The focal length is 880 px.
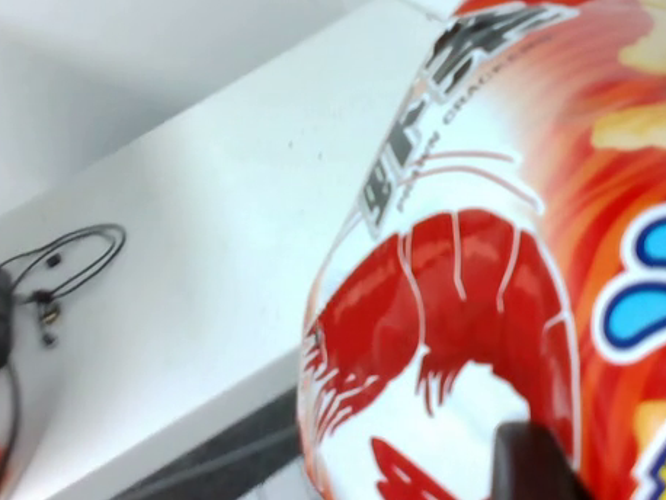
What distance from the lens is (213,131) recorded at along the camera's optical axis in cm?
108.7

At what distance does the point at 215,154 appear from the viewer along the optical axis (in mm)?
1037

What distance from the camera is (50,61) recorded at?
3.724 ft

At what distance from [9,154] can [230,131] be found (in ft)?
1.074

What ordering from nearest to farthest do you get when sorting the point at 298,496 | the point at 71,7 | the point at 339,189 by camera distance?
the point at 298,496, the point at 339,189, the point at 71,7

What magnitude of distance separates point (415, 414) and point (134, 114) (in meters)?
1.147

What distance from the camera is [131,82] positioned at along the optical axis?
1194 millimetres

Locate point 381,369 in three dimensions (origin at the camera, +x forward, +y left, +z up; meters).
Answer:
(0.141, -0.008, -0.019)

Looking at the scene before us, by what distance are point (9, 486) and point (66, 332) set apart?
0.182 m

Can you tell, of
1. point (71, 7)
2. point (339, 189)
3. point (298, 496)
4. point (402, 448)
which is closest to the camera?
point (402, 448)

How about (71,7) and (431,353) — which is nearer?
(431,353)

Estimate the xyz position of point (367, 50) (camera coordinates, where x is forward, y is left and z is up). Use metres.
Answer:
(1.062, -0.041, 0.241)

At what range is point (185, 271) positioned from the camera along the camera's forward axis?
2.898ft

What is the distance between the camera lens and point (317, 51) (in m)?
1.121

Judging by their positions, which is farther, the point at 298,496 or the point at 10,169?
the point at 10,169

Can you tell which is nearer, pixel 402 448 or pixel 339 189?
pixel 402 448

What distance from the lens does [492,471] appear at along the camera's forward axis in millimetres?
110

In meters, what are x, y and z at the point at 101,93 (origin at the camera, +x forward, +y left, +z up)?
(1.186, 0.309, 0.209)

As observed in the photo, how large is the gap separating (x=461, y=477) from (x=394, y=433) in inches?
0.63

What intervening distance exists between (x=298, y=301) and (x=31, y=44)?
576 mm

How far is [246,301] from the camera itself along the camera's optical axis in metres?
0.800

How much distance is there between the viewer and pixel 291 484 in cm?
69.0

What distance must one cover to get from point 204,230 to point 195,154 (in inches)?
6.69
